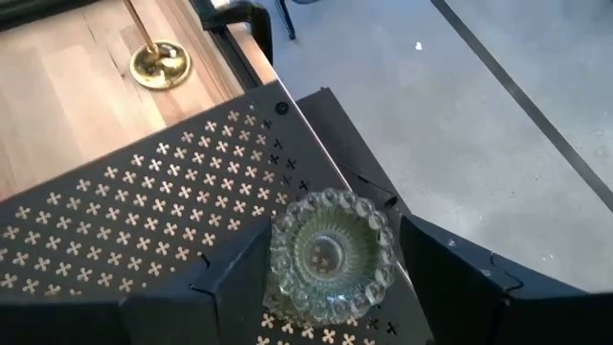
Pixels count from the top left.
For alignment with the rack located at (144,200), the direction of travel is left.
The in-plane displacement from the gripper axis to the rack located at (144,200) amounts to 107 mm to the left and 21 mm down.
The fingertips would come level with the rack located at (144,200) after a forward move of 65 mm.
